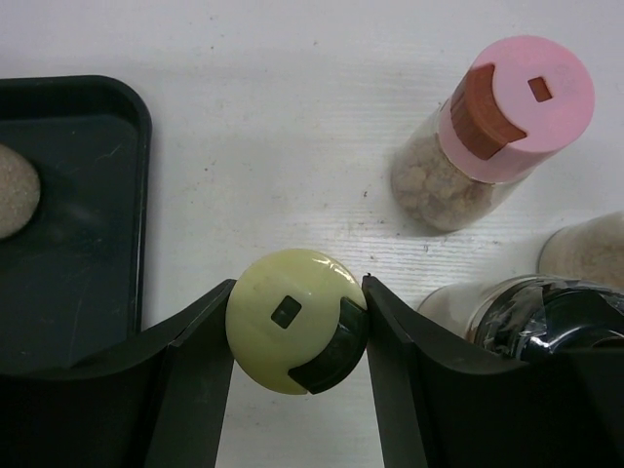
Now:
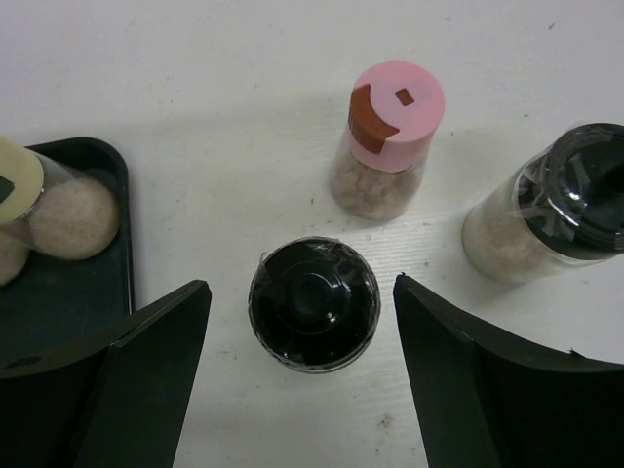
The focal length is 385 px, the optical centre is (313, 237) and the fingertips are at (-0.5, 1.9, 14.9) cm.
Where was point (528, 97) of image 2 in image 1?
out of view
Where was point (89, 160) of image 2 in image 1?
[105, 105]
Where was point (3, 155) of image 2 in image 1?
out of view
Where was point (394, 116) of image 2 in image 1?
[522, 114]
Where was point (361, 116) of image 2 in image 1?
[477, 107]
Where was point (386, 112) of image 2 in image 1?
[512, 107]
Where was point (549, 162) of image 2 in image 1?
out of view
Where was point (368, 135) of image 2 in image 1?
[483, 134]
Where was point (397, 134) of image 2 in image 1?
[524, 139]
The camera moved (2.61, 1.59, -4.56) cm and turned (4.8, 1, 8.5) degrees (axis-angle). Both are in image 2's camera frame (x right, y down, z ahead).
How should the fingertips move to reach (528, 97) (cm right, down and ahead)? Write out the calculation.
Same point in image 1: out of view, so can't triangulate
Estimated depth ≈ 30.4 cm
Right of the camera ≈ 17.2 cm
Down from the camera ≈ -11.3 cm
From the fingertips = (right, down, depth) - fingertips = (17.2, -11.3, 30.4) - (-0.5, 1.9, 14.9) = (17.7, -13.2, 15.5) cm
Would closing now pinch that exact spot? no
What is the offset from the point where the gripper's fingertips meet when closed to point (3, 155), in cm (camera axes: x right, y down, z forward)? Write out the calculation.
Same point in image 1: out of view, so can't triangulate
Estimated depth ≈ 19.4 cm
Right of the camera ≈ -15.9 cm
Down from the camera ≈ -4.2 cm
From the fingertips = (right, down, depth) - fingertips = (-15.9, -4.2, 19.4) - (-0.5, 1.9, 14.9) = (-15.4, -6.1, 4.5) cm
Would closing now pinch that exact spot? no
